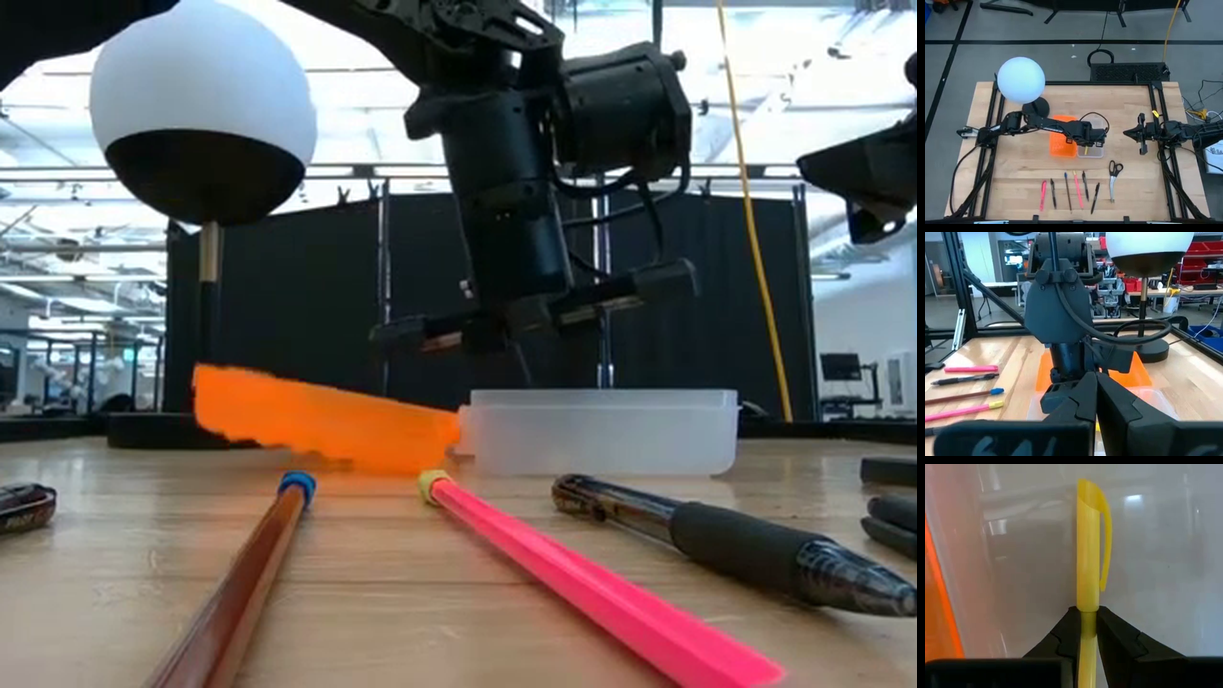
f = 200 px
Operator: How close are the fingertips to the yellow pen near column 1088, row 544, distance-wise?
Robot: 3.8 cm
